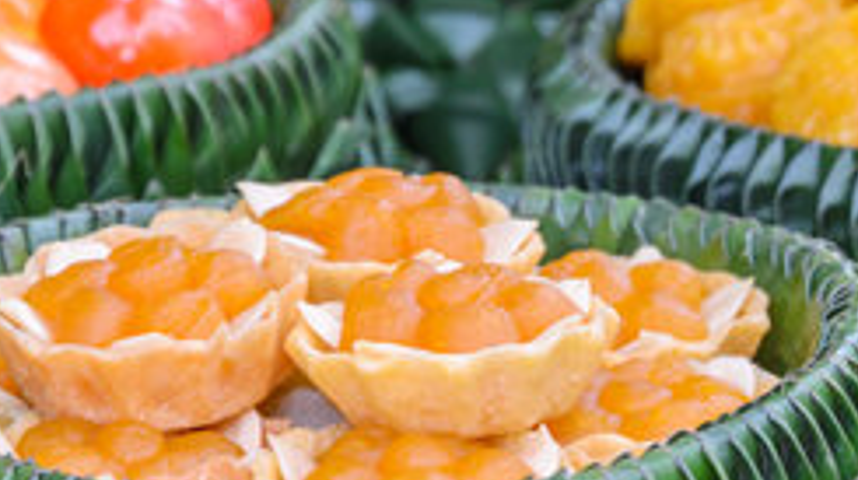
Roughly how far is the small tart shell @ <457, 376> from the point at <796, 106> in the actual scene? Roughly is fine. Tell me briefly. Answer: Close to 0.14 m.
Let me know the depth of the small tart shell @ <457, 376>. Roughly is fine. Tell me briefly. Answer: It's about 0.63 m away.
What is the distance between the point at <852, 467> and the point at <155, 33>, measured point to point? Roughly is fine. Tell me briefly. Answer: Roughly 0.19 m.
